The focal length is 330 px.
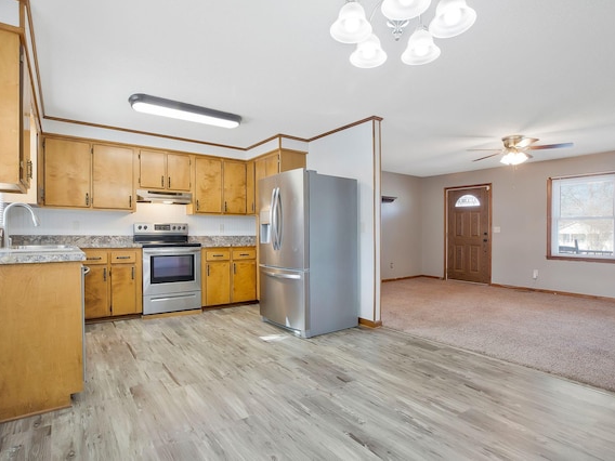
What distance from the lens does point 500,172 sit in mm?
6818

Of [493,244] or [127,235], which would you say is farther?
[493,244]

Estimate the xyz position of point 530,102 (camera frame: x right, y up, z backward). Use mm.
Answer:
(2315, 1337, -3509)

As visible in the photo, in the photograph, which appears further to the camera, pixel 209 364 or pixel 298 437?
pixel 209 364

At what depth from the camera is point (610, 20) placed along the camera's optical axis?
2129 millimetres

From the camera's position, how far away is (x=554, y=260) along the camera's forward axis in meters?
6.16

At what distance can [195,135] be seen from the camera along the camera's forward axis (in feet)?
15.1

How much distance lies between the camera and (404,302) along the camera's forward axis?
5343 mm

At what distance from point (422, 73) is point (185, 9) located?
191cm

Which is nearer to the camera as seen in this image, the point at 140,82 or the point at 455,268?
the point at 140,82

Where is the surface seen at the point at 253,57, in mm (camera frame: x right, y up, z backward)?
(-418, 1339, -2566)

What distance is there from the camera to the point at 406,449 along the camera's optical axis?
1.76 m

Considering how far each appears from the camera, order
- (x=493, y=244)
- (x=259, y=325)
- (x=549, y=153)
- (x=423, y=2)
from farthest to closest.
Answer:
(x=493, y=244), (x=549, y=153), (x=259, y=325), (x=423, y=2)

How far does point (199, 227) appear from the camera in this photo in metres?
5.20

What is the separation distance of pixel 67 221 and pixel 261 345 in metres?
3.07

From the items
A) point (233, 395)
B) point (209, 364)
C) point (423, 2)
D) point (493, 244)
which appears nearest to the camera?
point (423, 2)

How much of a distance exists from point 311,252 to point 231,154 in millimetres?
2513

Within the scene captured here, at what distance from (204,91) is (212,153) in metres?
1.95

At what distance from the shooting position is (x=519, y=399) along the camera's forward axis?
2303 mm

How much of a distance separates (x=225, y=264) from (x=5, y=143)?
3293 mm

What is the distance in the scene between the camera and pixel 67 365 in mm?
2107

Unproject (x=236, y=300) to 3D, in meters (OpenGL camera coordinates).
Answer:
(-1.09, -1.07, -5.06)

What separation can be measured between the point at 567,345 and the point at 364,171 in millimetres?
2760
